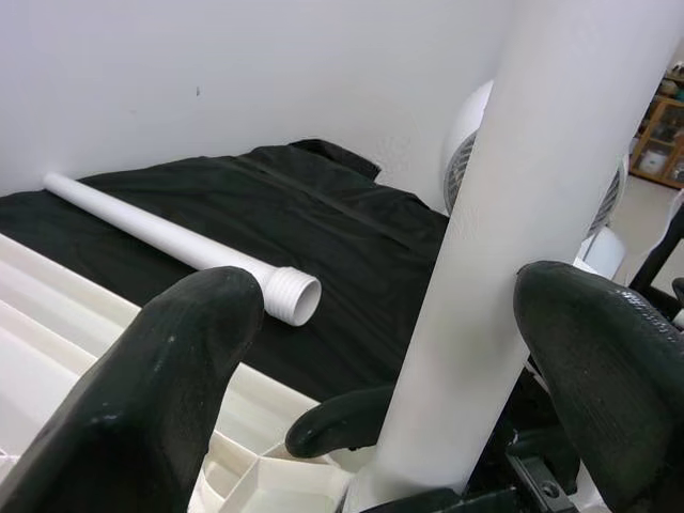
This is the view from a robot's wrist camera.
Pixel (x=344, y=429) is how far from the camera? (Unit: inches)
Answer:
6.9
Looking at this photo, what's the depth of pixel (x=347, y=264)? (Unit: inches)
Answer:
19.2
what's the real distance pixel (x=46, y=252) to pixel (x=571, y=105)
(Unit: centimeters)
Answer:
47.3
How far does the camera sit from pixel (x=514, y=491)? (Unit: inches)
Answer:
5.4
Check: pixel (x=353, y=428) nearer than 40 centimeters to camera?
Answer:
yep
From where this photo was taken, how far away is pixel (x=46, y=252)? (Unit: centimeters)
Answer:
41.9
